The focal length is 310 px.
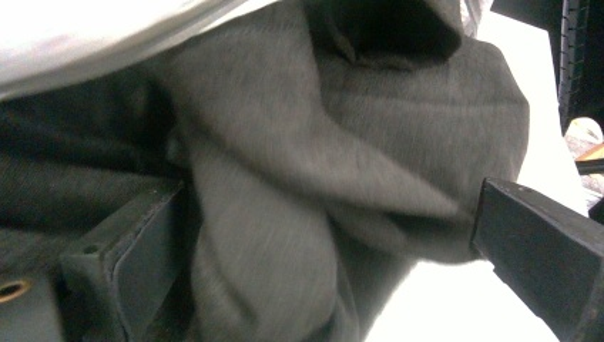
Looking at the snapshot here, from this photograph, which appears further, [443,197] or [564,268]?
[443,197]

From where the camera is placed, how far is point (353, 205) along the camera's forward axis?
0.080m

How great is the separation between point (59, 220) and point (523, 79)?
298 millimetres

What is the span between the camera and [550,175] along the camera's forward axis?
18.4 cm

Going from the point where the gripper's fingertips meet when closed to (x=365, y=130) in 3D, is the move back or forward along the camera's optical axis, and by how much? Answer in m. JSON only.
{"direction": "back", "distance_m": 0.024}

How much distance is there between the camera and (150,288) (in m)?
0.071

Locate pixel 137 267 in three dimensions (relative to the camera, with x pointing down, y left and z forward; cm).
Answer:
(2.1, 3.5, 6.6)

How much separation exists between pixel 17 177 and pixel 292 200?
8.1cm

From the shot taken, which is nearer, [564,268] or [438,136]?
[564,268]

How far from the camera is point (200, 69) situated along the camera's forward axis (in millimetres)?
74

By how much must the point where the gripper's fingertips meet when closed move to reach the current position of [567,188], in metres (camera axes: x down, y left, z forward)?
(0.003, -0.147, 0.067)

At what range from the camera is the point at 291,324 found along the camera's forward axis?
69 millimetres

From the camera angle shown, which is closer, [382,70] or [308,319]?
[308,319]

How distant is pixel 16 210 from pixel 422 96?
0.125 m

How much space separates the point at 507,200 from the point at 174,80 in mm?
90

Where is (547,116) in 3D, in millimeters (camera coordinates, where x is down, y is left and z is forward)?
(-39, -175, 219)

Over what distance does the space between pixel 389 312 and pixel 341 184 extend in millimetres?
62

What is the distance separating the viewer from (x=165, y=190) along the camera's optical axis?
0.088m

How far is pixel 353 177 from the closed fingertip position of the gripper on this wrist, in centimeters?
3.7

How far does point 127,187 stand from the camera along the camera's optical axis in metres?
0.096

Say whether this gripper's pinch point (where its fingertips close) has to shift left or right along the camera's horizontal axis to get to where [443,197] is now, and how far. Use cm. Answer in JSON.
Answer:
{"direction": "right", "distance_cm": 3.2}

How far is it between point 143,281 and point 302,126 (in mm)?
51

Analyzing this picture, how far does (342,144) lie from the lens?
8.2 centimetres

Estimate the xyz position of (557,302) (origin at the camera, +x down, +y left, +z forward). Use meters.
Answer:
(0.028, -0.053, 0.064)

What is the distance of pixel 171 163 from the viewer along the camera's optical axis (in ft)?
0.337
